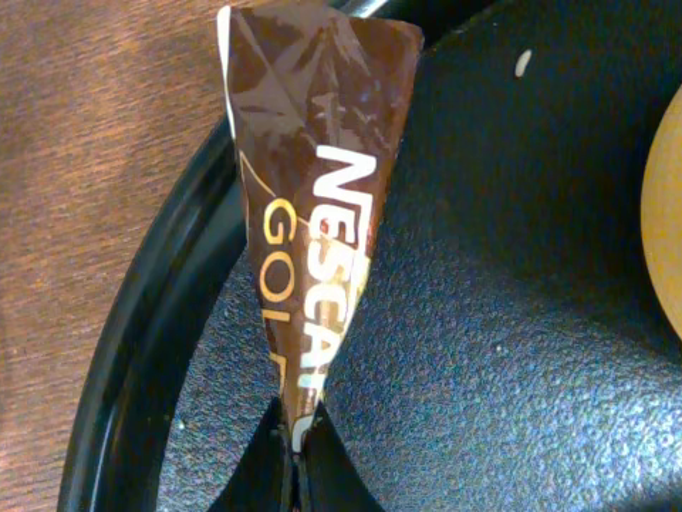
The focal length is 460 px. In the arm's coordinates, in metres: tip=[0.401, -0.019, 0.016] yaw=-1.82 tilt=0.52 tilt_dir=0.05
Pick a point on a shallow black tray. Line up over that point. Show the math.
Shallow black tray: at (524, 397)
Going straight down, the gripper lands at: (314, 392)
Offset right in the picture ≈ 0.051 m
Offset up in the picture ≈ 0.001 m
Picture right, in the arm's axes = (cos(yaw), sin(yaw)) = (cos(-1.82), sin(-1.82)) = (-0.247, -0.969)
Picture up, in the arm's axes = (-sin(yaw), cos(yaw)) = (0.969, -0.247)
Move = offset right · picture right + offset up · picture up = 0.051 · (-0.247, -0.969) + 0.001 · (0.969, -0.247) = (-0.012, -0.050) m
New position = tip + move = (0.401, -0.019) + (-0.012, -0.050) = (0.389, -0.069) m
Length of the move = √((-0.012)² + (-0.050)²) = 0.051 m
Lined up to begin with (within 0.02 m)? 0.051 ≥ 0.02, so no
